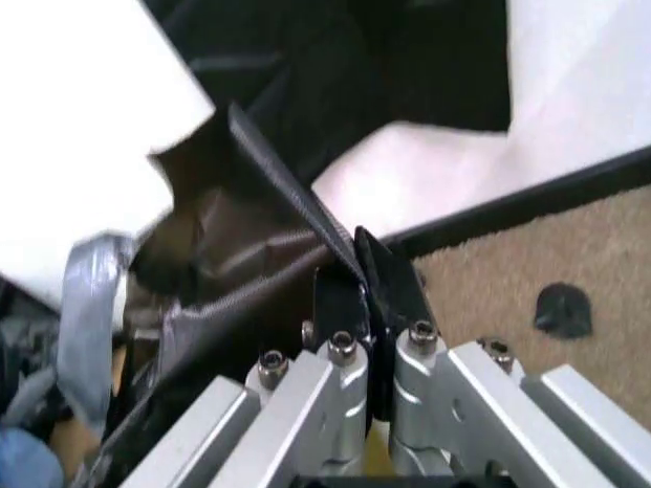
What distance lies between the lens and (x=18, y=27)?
0.38 m

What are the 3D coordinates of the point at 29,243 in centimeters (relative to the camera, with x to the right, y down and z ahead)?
(-54.5, -0.1, 61.1)

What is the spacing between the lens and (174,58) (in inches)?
15.54

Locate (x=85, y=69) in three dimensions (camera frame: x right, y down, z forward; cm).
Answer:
(-29.3, -15.9, 40.7)

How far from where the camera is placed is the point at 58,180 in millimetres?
516

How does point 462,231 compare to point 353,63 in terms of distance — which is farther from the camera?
point 462,231

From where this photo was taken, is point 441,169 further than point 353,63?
Yes

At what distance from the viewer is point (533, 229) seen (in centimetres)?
50.2

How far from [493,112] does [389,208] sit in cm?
20.3

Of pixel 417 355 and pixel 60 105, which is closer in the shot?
pixel 417 355

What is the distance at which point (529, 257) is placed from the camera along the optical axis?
1.593ft

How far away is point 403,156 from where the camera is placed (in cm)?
46.4

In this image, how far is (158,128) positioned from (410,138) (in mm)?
336

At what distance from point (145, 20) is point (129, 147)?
15.3 centimetres

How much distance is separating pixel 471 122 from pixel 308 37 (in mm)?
181

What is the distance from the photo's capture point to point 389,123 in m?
0.43

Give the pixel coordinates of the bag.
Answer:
[251,257]

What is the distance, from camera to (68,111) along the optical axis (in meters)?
0.44
